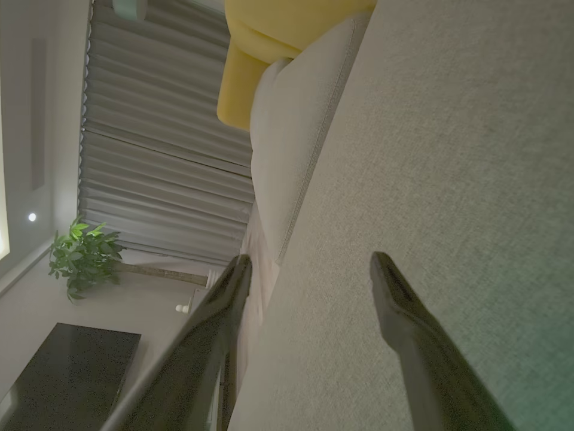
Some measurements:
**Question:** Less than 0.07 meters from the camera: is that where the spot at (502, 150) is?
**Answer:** no

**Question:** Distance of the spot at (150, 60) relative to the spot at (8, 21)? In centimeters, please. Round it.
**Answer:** Close to 116 centimeters.

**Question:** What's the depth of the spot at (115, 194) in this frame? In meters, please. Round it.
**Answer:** Somewhere near 3.75 meters.

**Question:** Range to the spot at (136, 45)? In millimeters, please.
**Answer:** About 3212 millimeters from the camera.

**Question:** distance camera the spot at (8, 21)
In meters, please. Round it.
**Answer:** About 2.39 meters.

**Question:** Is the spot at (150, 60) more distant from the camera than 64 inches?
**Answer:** yes

